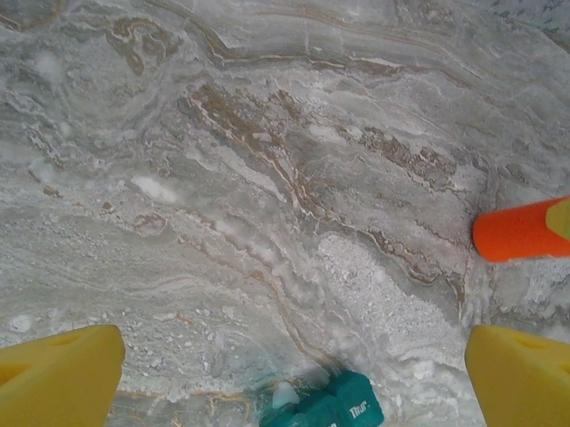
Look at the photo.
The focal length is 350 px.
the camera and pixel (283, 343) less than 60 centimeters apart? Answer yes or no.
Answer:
Yes
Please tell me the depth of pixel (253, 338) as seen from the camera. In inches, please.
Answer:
Approx. 10.2 inches
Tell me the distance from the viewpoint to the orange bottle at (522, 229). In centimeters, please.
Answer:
Approx. 31.7 centimeters
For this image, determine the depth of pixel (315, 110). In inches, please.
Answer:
Approx. 12.6 inches
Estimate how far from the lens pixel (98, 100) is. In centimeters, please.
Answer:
Approx. 25.0 centimeters
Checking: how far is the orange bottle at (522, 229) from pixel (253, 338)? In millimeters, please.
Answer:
Approx. 259 millimeters
